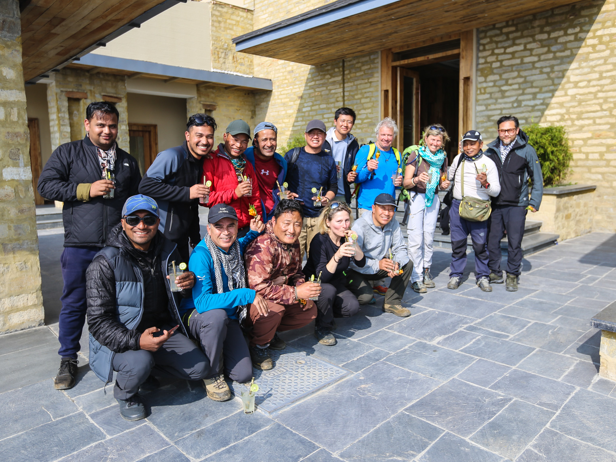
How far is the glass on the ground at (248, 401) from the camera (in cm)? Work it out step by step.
Edge pixels: (249, 389), (251, 413)
True span ≈ 13.5 cm
Span in the image = √((251 − 249)² + (413 − 389)²) = 24 px
Focal length ≈ 430 px
Distance = focal length × true span ÷ span in the image = 430 × 13.5 ÷ 24 = 241.9 cm
